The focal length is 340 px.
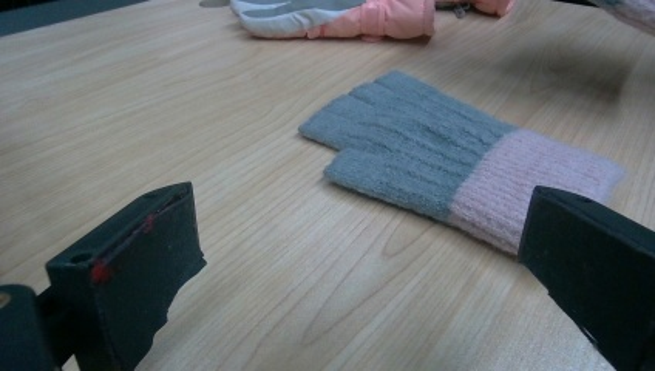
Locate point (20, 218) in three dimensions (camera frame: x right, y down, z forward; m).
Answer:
(-0.154, 0.016, 0.167)

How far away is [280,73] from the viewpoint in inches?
10.92

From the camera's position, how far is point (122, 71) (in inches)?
11.37

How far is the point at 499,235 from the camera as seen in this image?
0.141m

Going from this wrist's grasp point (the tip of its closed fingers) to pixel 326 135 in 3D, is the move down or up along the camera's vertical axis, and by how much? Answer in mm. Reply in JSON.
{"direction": "up", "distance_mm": 38}

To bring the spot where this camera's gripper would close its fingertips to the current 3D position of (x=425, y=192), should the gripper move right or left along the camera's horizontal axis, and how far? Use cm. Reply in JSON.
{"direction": "right", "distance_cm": 3.6}

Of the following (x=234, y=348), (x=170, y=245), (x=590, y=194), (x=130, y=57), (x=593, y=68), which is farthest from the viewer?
(x=130, y=57)

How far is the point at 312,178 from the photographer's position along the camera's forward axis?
18.4 cm

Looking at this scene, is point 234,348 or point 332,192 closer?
point 234,348

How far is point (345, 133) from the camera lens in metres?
0.200

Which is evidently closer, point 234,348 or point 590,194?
point 234,348

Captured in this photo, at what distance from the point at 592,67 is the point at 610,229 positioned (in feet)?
0.928

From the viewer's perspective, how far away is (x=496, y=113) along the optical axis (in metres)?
0.226

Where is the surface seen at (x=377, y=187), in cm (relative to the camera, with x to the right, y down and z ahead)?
(2.5, 0.1, 16.5)

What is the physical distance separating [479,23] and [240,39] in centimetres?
24.9

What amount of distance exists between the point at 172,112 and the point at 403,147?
0.165 meters

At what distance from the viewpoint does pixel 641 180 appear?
6.97 inches

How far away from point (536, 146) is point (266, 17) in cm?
25.9

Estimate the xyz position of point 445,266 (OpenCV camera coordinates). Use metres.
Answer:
(0.050, 0.034, 0.142)

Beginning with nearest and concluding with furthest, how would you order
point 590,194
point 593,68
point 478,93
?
point 590,194
point 478,93
point 593,68

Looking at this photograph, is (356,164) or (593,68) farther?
(593,68)

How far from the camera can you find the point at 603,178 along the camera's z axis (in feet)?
0.507

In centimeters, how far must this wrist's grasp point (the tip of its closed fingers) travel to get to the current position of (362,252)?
4.2

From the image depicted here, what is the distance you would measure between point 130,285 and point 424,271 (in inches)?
4.34

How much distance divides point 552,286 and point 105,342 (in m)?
0.097

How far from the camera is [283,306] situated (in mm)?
131

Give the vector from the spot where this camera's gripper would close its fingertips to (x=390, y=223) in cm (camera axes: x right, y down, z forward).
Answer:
(2.0, 1.0, 4.6)
